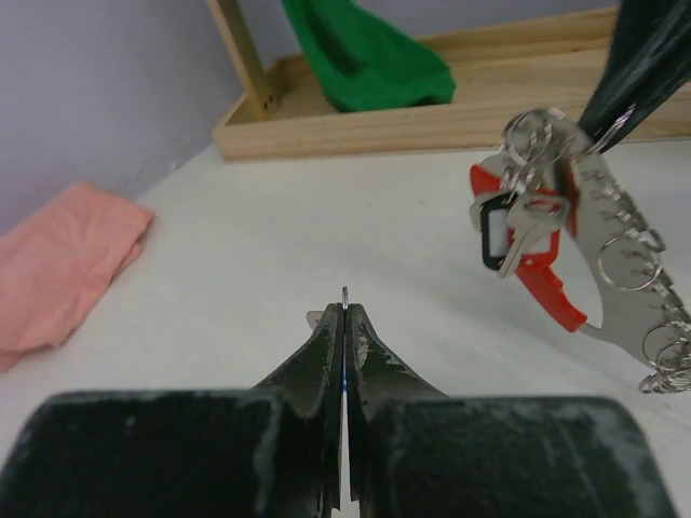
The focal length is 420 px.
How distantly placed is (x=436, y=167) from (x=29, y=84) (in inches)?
18.79

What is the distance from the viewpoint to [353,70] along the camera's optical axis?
57.8 centimetres

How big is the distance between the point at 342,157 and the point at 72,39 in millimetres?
351

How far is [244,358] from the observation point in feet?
1.177

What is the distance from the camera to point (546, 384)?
28.3cm

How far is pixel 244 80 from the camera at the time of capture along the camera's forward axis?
59.8 cm

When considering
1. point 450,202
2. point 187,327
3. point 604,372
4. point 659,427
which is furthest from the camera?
point 450,202

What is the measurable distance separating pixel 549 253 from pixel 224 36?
53.3cm

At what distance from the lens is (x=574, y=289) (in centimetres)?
32.8

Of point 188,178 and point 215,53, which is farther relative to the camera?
point 215,53

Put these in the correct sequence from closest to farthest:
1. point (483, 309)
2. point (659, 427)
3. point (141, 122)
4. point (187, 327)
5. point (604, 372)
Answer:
point (659, 427) → point (604, 372) → point (483, 309) → point (187, 327) → point (141, 122)

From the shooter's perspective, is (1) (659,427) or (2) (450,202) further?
(2) (450,202)

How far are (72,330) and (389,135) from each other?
0.404m

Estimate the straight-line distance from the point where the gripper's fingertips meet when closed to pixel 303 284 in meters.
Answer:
0.257

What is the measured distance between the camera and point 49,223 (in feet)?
1.595

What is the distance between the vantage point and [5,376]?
1.357 ft

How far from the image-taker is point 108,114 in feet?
1.818

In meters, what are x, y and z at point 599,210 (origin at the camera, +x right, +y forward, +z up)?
(0.095, 0.161, 0.018)

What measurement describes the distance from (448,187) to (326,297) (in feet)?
0.591

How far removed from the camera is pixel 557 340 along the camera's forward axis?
0.991 ft

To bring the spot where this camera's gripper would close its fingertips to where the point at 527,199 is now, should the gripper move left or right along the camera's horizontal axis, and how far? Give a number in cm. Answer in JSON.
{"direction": "right", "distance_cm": 7.2}

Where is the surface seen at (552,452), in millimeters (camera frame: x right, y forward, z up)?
(15, 31, -14)

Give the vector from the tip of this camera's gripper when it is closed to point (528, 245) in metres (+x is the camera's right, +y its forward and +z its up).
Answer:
(0.080, 0.035, 0.025)

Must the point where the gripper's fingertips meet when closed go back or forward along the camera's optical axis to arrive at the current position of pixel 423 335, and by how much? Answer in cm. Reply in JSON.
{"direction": "forward", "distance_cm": 18.3}

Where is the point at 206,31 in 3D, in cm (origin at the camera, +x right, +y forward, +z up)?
(-21.9, 62.9, 34.2)

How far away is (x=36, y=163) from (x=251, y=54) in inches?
12.17

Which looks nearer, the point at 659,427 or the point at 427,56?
the point at 659,427
